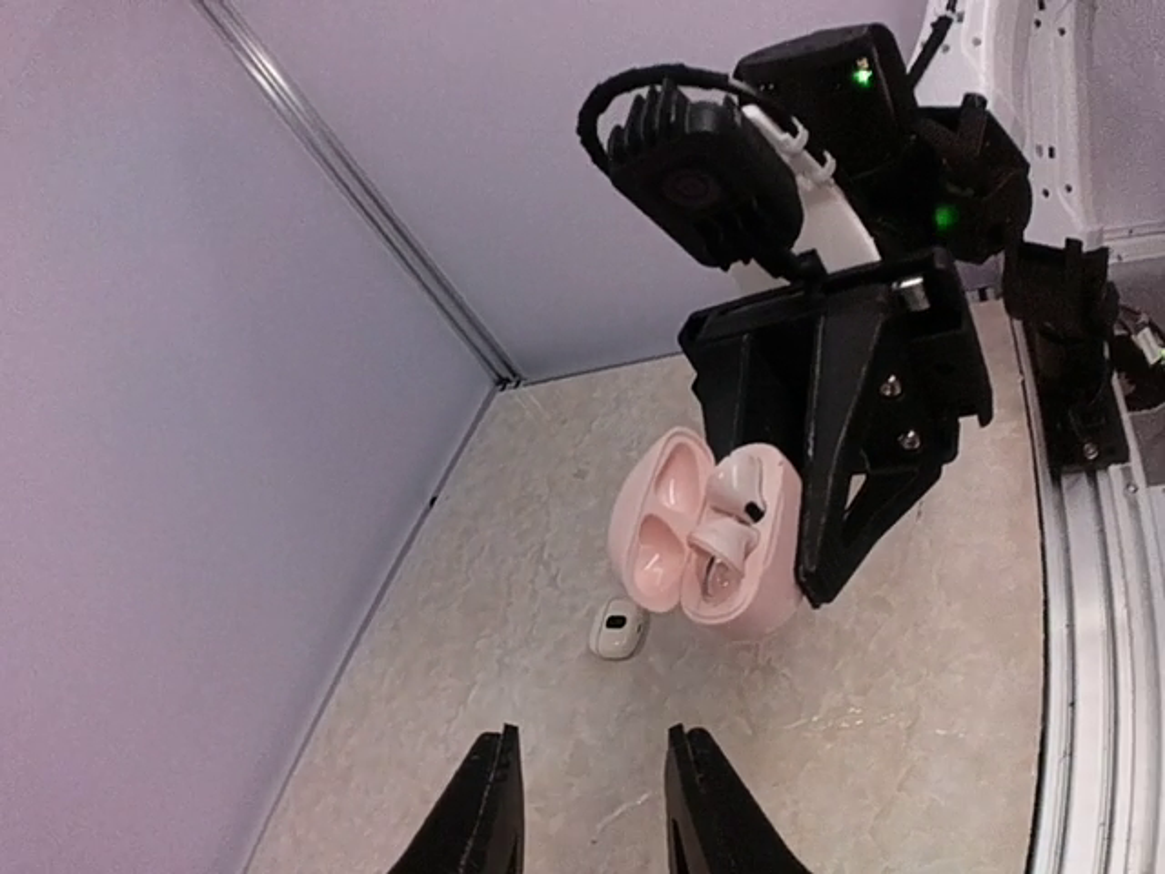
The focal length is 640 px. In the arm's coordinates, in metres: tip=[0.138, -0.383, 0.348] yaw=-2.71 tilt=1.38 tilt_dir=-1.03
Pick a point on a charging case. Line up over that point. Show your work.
Charging case: at (765, 592)
Spot straight below the gripper: below the image
Gap right in the image ≈ 0.026 m
Gap up in the image ≈ 0.046 m
Image right, in the arm's axes = (cos(yaw), sin(yaw)) = (cos(-2.71), sin(-2.71)) = (-0.908, -0.418)
Image up, in the arm's axes = (-sin(yaw), cos(yaw)) = (0.418, -0.908)
Move = gap right × image right + gap up × image up = 0.026 × (-0.908, -0.418) + 0.046 × (0.418, -0.908) = (-0.004, -0.053) m
New position = tip + move = (0.138, -0.383) + (-0.004, -0.053) = (0.134, -0.436) m
Distance to move = √((-0.004)² + (-0.053)²) = 0.053 m
Already lined up (within 0.02 m)? 0.053 ≥ 0.02, so no
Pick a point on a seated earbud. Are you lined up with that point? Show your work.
Seated earbud: at (741, 492)
Spot straight below the gripper: below the image
Gap right in the image ≈ 0.029 m
Gap up in the image ≈ 0.069 m
Image right, in the arm's axes = (cos(yaw), sin(yaw)) = (cos(-2.71), sin(-2.71)) = (-0.908, -0.418)
Image up, in the arm's axes = (-sin(yaw), cos(yaw)) = (0.418, -0.908)
Move = gap right × image right + gap up × image up = 0.029 × (-0.908, -0.418) + 0.069 × (0.418, -0.908) = (0.003, -0.075) m
New position = tip + move = (0.138, -0.383) + (0.003, -0.075) = (0.141, -0.458) m
Distance to move = √(0.003² + (-0.075)²) = 0.075 m
Lined up (within 0.02 m)? 0.075 ≥ 0.02, so no
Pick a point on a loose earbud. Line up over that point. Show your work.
Loose earbud: at (619, 630)
Spot straight below the gripper: below the image
Gap right in the image ≈ -0.150 m
Gap up in the image ≈ 0.261 m
Image right, in the arm's axes = (cos(yaw), sin(yaw)) = (cos(-2.71), sin(-2.71)) = (-0.908, -0.418)
Image up, in the arm's axes = (-sin(yaw), cos(yaw)) = (0.418, -0.908)
Move = gap right × image right + gap up × image up = -0.150 × (-0.908, -0.418) + 0.261 × (0.418, -0.908) = (0.245, -0.174) m
New position = tip + move = (0.138, -0.383) + (0.245, -0.174) = (0.383, -0.557) m
Distance to move = √(0.245² + (-0.174)²) = 0.301 m
Already lined up (within 0.02 m)? 0.301 ≥ 0.02, so no
